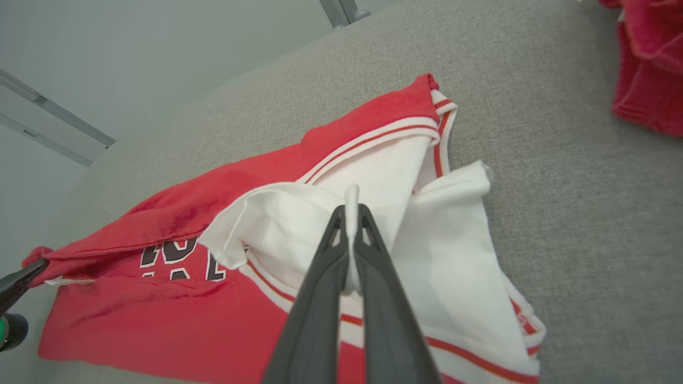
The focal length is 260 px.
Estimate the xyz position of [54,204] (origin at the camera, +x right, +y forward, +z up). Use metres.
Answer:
(-0.905, 0.786, -0.044)

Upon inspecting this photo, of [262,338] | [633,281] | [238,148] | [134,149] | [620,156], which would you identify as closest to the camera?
[633,281]

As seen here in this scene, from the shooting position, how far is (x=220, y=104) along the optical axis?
34.9cm

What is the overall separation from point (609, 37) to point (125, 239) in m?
0.39

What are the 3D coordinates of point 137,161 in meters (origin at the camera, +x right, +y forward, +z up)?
(-0.313, 0.396, 0.044)

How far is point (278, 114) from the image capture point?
26.1 centimetres

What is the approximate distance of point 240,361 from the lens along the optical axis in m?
0.15

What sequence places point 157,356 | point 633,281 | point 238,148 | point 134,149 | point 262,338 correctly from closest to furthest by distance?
1. point 633,281
2. point 262,338
3. point 157,356
4. point 238,148
5. point 134,149

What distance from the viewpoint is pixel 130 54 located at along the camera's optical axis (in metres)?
0.67

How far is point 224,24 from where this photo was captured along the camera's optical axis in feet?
1.99

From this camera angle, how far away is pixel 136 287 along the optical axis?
0.705 ft

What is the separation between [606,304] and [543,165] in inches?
2.63

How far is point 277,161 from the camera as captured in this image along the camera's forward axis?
0.20 m

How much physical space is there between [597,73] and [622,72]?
13mm

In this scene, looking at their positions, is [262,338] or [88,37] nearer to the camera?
[262,338]

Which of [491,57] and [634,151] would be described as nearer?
[634,151]

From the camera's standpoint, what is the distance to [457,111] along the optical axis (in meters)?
0.17

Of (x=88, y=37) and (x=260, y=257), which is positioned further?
(x=88, y=37)

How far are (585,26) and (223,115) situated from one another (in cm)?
34.4

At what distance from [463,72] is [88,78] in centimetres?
102.5

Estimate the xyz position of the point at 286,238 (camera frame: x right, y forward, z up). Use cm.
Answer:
(-2.6, 12.6, -2.3)

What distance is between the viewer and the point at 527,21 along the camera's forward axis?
185 millimetres

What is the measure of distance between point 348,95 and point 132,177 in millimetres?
345
